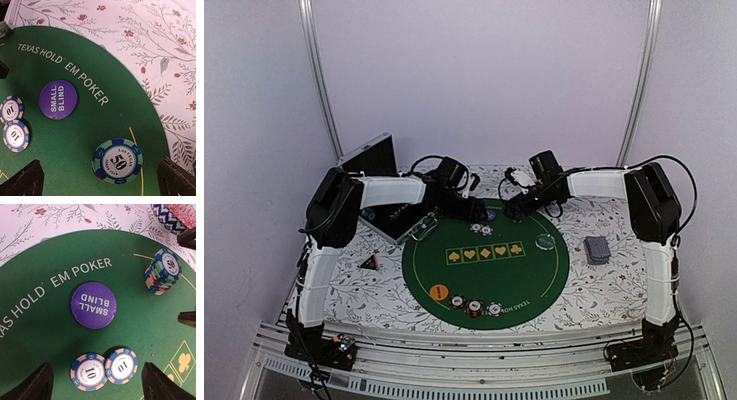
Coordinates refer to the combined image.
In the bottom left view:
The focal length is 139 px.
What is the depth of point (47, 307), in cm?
12.5
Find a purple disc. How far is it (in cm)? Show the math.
Location: (93, 304)
Opposite edges: (77, 289), (110, 322)
Size in pixels = √((110 − 77)² + (322 − 289)²) = 47 px
Physical size ≈ 4.7 cm
Depth = focal length × physical size / size in pixels = 139 × 4.7 / 47 = 13.9 cm
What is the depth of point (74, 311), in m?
0.129
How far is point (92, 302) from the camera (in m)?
0.136
